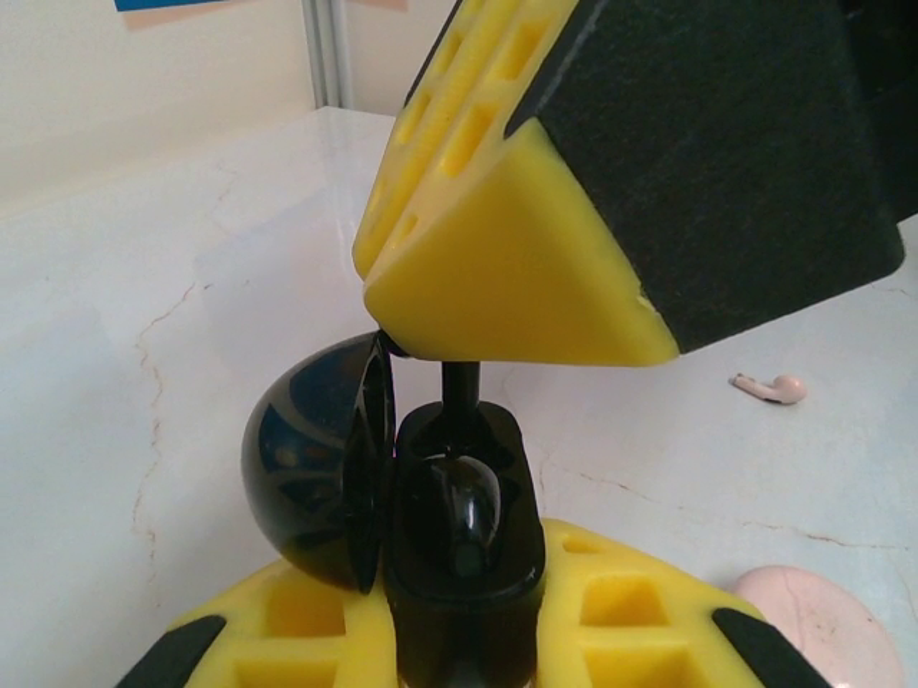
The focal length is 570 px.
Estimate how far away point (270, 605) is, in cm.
7.3
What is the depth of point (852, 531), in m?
0.22
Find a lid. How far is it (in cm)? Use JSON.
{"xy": [320, 433], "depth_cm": 7.3}
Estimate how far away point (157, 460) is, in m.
0.25
